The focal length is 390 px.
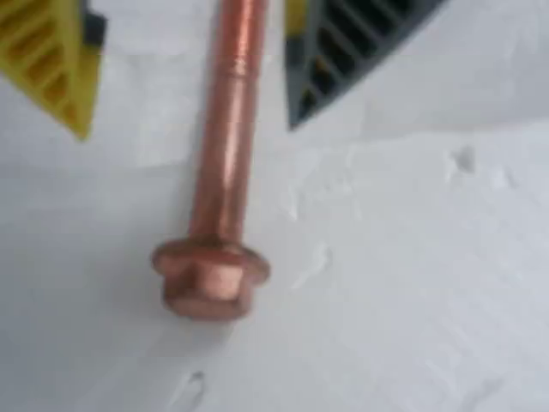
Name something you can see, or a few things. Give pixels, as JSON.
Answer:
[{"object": "copper bolt", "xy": [226, 172]}]

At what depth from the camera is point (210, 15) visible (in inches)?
5.56

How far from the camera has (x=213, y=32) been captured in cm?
14.2
